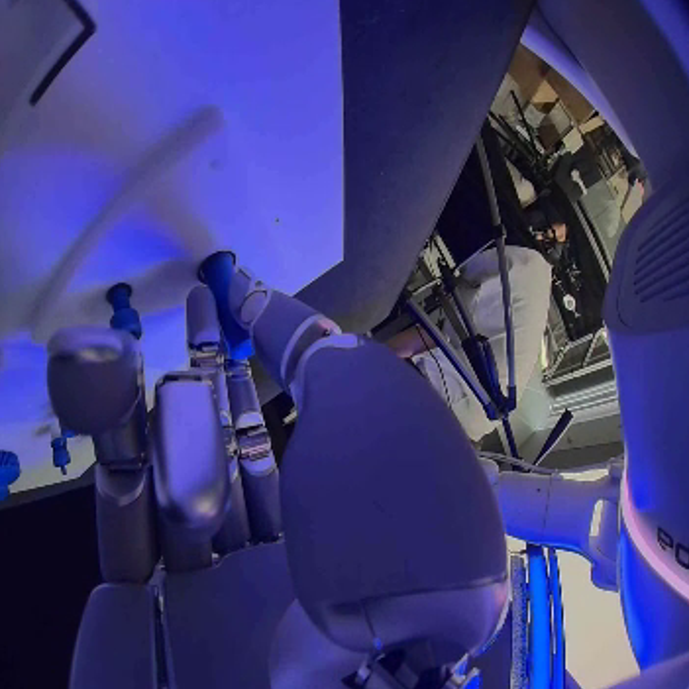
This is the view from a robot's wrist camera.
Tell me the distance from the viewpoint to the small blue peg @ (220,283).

Roughly 4.5 inches.

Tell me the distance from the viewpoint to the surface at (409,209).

Roughly 9.6 inches.

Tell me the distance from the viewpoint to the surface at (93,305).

Roughly 3.2 inches.

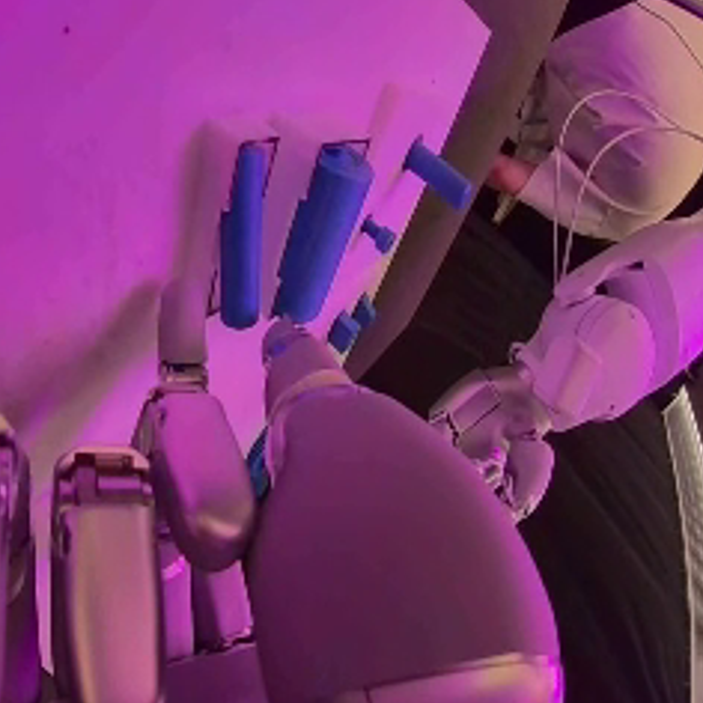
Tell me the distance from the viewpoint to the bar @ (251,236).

Roughly 4.7 inches.

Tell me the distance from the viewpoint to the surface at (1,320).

Roughly 2.8 inches.

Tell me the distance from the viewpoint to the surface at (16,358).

Roughly 3.2 inches.

